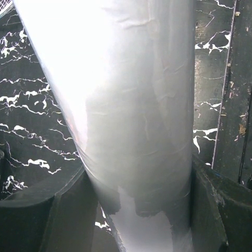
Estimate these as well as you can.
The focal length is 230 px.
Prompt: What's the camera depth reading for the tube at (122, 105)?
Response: 8 centimeters

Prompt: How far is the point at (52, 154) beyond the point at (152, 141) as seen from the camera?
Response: 33 centimeters

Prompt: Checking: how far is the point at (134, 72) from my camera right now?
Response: 7 centimeters

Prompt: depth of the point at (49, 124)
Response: 42 centimeters

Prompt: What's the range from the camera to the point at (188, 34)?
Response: 7 centimeters

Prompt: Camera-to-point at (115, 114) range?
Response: 8 centimeters

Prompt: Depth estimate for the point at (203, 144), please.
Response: 30 centimeters

